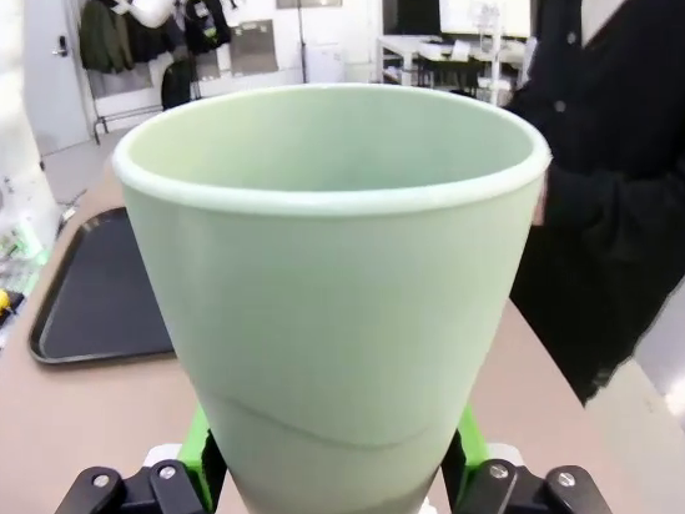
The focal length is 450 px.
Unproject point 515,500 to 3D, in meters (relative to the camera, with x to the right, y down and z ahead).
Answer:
(0.040, 0.054, 0.086)

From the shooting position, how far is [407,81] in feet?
9.525

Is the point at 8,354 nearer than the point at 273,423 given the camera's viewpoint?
No

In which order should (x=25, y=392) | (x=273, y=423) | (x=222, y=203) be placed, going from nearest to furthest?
(x=222, y=203) < (x=273, y=423) < (x=25, y=392)

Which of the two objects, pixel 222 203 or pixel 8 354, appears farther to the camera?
pixel 8 354

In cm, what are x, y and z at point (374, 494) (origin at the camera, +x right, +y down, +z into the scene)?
(0.8, 5.4, 9.3)

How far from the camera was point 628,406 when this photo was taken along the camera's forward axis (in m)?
1.387

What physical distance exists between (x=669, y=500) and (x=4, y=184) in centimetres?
204.9

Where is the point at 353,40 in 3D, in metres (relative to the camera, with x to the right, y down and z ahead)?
(0.121, -2.044, 3.953)

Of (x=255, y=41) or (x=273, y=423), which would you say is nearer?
(x=273, y=423)

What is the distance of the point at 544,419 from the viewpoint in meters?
0.348

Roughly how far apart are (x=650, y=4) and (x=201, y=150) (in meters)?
0.579

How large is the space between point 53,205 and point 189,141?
96.2cm

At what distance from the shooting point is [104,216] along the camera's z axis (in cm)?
65.1

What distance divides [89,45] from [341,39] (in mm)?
2281

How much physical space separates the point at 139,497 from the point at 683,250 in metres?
0.609

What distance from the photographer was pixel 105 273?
1.761ft

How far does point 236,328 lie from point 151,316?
1.472ft

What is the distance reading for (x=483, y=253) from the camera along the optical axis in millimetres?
62

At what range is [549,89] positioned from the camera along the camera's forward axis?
58.5 centimetres

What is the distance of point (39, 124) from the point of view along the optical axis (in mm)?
3481

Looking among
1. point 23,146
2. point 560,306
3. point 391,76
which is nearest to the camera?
point 560,306

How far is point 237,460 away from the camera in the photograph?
93 mm
